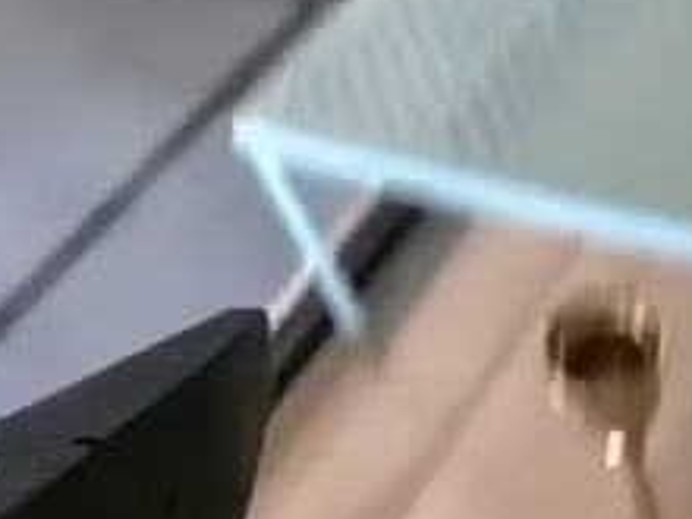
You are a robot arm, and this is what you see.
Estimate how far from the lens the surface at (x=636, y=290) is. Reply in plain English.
It's 49.4 cm away.
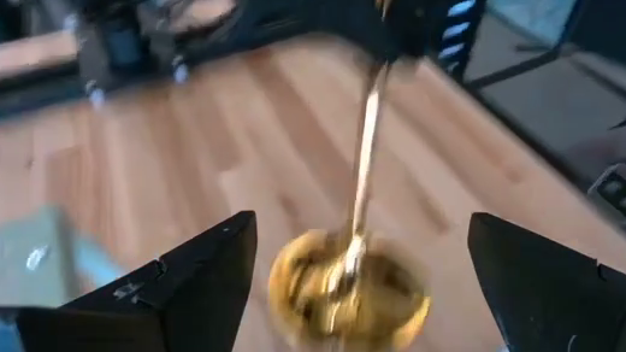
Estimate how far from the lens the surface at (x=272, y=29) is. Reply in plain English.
It's 56.6 cm away.
